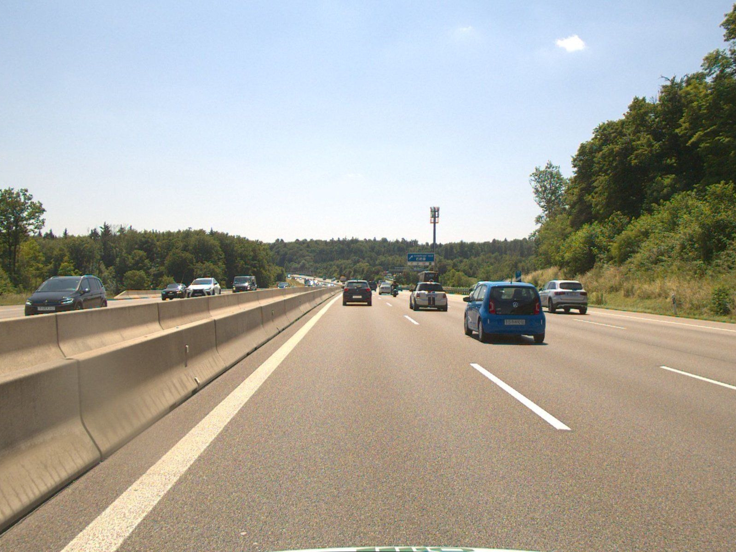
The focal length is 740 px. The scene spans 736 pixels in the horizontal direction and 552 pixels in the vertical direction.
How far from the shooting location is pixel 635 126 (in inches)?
2742

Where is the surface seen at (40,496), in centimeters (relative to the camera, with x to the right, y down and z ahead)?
(-216, 138, 492)

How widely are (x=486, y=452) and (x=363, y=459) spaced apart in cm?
109

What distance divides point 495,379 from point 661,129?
208 ft

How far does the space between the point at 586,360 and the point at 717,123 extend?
53.6 meters

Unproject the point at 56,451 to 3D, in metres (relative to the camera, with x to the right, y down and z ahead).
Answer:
(-2.25, 1.21, 5.40)

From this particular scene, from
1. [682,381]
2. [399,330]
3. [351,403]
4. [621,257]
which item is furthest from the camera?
[621,257]

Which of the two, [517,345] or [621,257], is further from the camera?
[621,257]

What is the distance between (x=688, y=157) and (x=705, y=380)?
197ft

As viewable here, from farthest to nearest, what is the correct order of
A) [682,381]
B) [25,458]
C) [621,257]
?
1. [621,257]
2. [682,381]
3. [25,458]

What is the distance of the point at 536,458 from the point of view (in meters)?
6.36

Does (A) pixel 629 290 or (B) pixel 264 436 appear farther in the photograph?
(A) pixel 629 290

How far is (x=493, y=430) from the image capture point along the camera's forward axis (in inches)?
296

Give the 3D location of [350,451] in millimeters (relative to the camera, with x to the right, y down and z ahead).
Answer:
(-155, 1479, 6578)

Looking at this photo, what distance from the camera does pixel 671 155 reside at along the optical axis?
70.5 metres

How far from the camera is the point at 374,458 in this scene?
250 inches

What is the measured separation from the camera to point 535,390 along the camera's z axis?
10.3m

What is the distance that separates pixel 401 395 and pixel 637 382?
3.93m

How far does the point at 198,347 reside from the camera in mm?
10599

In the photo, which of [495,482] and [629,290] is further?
[629,290]

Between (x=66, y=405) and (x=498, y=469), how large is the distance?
11.3 feet

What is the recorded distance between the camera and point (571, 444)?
6.98 m

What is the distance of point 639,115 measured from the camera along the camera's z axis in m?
71.3
